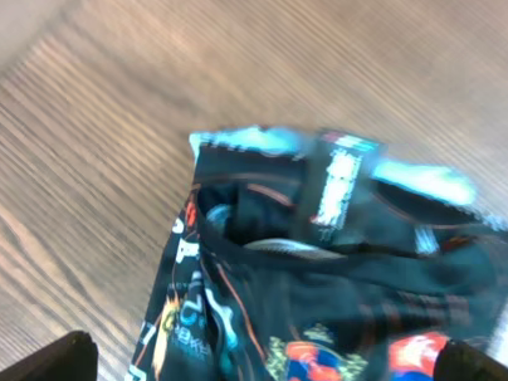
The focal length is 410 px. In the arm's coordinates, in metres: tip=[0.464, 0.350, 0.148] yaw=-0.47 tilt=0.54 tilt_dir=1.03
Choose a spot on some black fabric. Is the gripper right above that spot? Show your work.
Black fabric: pixel (274, 328)
Spot straight below the gripper: (259, 303)
Error right in the picture: about 0.007 m
Error up in the picture: about -0.011 m
Picture right, in the arm's axes = (cos(yaw), sin(yaw)) = (cos(-0.47), sin(-0.47)) = (0.892, -0.453)
Picture up, in the arm's axes = (-sin(yaw), cos(yaw)) = (0.453, 0.892)
Move = error right * picture right + error up * picture up = 0.007 * (0.892, -0.453) + (-0.011) * (0.453, 0.892) = (0.001, -0.013) m
Goal = tip + move = (0.464, 0.350) + (0.001, -0.013) = (0.465, 0.337) m
Distance to move = sqrt(0.001^2 + (-0.013)^2) = 0.013 m
Lined up (within 0.02 m)? 0.013 < 0.02, so yes
